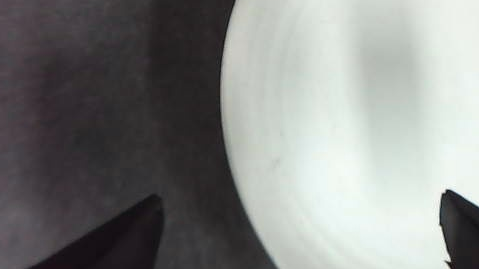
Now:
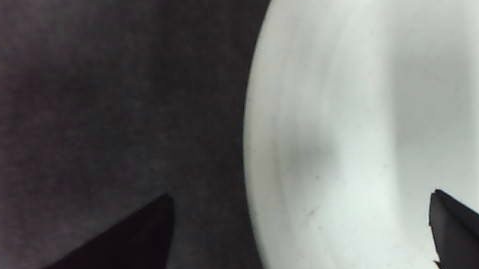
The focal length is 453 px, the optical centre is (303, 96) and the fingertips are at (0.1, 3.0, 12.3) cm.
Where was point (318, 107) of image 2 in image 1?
[280, 78]
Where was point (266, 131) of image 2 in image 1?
[238, 94]
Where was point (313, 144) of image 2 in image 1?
[277, 107]
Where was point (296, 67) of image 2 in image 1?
[261, 45]
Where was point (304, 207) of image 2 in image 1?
[271, 157]
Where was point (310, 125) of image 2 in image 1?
[274, 92]
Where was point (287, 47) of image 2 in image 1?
[254, 29]
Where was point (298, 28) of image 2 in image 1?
[262, 14]
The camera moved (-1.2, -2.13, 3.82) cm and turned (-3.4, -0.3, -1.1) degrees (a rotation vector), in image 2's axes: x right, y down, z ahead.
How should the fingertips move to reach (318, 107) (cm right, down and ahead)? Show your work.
In image 1: (280, 78)
Lens distortion: small
Without the rotation = (280, 78) rotated by (3.4, 0.3, 1.1) degrees = (283, 51)
Parallax in y = 51 − 107 = -56 px
Pixels from centre = 51 − 96 = -45 px
Depth = (focal length × move down − pixels from centre × move ahead) / parallax = (453 × (-2.13) − (-45) × 3.82) / (-56) = (-964.89 − (-171.9)) / (-56) = -792.99 / (-56) = 14.2 cm
Right of the camera = (x − centre x) × depth / focal length = (318 − 303) × 14.2 / 453 = 0.5 cm
Down from the camera = (y − centre y) × depth / focal length = (107 − 96) × 14.2 / 453 = 0.3 cm
Offset = (right, down, depth) − fingertips = (0.5, 0.3, 14.2) − (0.1, 3.0, 12.3) = (0.4, -2.7, 1.9) cm
Would closing now pinch that exact spot? no
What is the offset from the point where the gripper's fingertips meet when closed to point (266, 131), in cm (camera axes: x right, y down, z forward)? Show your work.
In image 1: (238, 94)
Lens distortion: small
Without the rotation = (238, 94) rotated by (3.4, 0.3, 1.1) degrees = (241, 66)
Parallax in y = 66 − 131 = -65 px
Pixels from centre = 66 − 96 = -30 px
Depth = (focal length × move down − pixels from centre × move ahead) / parallax = (453 × (-2.13) − (-30) × 3.82) / (-65) = (-964.89 − (-114.6)) / (-65) = -850.29 / (-65) = 13.1 cm
Right of the camera = (x − centre x) × depth / focal length = (266 − 303) × 13.1 / 453 = -1.1 cm
Down from the camera = (y − centre y) × depth / focal length = (131 − 96) × 13.1 / 453 = 1.0 cm
Offset = (right, down, depth) − fingertips = (-1.1, 1.0, 13.1) − (0.1, 3.0, 12.3) = (-1.2, -2.0, 0.8) cm
Would closing now pinch that exact spot? maybe
